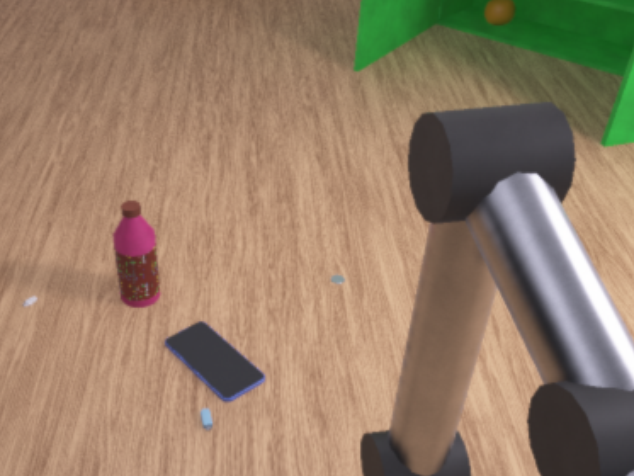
<question>what depth is point (435, 94) at
Reply in plain English.</question>
<answer>The camera is separated from point (435, 94) by 189.4 centimetres.</answer>
<question>Which object, the bottle located at (136, 257) or point (480, 315), has more distance to the camera? Reply in plain English.</question>
<answer>In this photo, of the bottle located at (136, 257) and point (480, 315), the more distant one is the bottle located at (136, 257).</answer>
<question>Between point (215, 391) and point (101, 233), how much farther out is the latter? Reply in plain English.</question>
<answer>The camera's distance to point (101, 233) is greater than its distance to point (215, 391) by 30.5 centimetres.</answer>
<question>How far away does the phone located at (215, 361) sit from the point where this was shot? Reply in plain English.</question>
<answer>The distance from the camera to the phone located at (215, 361) comes out to 107.8 centimetres.</answer>
